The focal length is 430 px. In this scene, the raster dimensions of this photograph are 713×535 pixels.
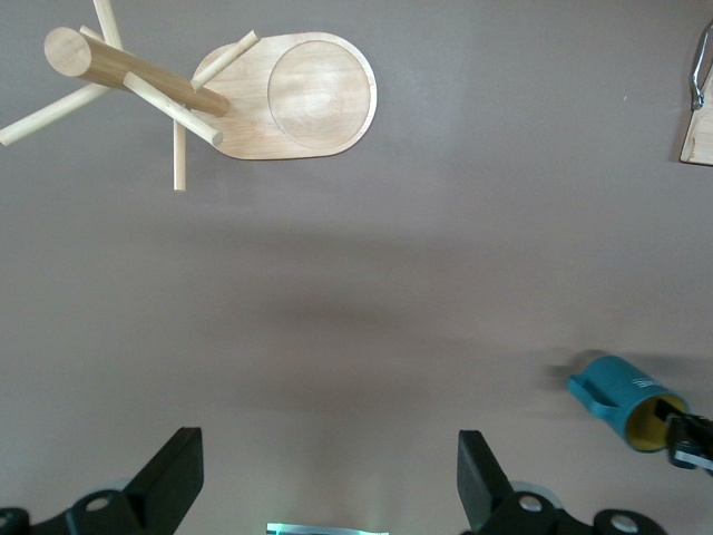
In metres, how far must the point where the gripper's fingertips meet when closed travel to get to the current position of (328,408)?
0.48

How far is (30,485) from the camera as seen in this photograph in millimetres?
652

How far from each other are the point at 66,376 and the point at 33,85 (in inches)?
14.97

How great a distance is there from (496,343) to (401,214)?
22.6 centimetres

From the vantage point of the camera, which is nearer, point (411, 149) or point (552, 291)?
point (411, 149)

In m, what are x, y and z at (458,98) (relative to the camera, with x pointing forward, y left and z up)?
(0.511, -0.117, 0.206)

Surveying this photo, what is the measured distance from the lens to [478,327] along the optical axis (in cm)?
59.2

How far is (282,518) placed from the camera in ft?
2.22

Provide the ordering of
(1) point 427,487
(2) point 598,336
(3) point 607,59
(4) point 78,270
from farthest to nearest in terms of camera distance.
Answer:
1. (1) point 427,487
2. (2) point 598,336
3. (4) point 78,270
4. (3) point 607,59

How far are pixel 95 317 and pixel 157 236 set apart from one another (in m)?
0.15

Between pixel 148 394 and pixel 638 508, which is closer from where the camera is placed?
pixel 148 394

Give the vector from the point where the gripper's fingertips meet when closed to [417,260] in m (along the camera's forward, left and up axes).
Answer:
(0.401, -0.085, 0.078)

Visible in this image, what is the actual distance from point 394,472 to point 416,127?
498 millimetres

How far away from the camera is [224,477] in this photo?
65.4cm

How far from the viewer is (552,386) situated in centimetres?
61.9

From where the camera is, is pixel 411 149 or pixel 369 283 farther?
pixel 369 283

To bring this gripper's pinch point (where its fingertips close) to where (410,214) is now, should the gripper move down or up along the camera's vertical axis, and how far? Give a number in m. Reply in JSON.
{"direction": "up", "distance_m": 0.136}

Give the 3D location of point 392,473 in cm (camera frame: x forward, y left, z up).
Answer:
(65.6, -5.0, -30.6)

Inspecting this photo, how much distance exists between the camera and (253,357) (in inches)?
23.61

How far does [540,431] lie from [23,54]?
82.9 cm

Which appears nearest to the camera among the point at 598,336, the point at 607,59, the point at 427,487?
the point at 607,59

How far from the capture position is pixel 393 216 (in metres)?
0.55

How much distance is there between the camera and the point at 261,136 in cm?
51.8

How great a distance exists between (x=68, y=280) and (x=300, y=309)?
12.11 inches

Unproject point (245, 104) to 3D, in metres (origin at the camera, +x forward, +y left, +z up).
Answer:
(0.508, 0.135, 0.199)

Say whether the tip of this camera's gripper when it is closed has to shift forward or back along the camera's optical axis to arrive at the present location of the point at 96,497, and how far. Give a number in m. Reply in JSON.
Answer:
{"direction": "back", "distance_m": 0.058}

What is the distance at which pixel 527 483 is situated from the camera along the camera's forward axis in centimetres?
66.5
